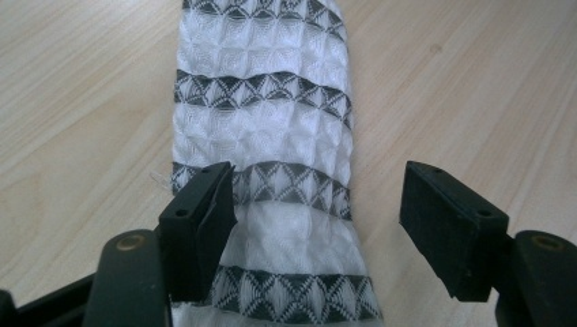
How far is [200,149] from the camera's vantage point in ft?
0.354

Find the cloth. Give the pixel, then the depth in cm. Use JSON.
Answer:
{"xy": [266, 123], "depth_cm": 10.4}

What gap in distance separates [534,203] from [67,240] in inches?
7.73

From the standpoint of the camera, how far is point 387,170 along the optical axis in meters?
0.130

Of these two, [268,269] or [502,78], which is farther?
[502,78]

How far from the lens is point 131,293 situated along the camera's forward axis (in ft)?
0.161

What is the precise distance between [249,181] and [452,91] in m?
0.109

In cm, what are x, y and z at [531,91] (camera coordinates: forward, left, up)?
(14.2, -11.7, 3.5)

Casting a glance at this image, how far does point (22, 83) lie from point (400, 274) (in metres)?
0.198

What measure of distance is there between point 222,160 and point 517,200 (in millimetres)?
124

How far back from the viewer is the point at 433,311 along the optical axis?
4.39 inches

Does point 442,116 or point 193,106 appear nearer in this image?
point 193,106

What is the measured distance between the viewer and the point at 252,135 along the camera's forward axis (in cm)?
10.4

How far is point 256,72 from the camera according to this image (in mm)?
112

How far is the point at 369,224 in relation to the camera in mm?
122

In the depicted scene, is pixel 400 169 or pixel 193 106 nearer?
pixel 193 106

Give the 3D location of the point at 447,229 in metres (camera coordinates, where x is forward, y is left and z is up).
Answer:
(0.074, -0.040, -0.016)

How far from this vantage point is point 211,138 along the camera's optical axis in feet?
0.352
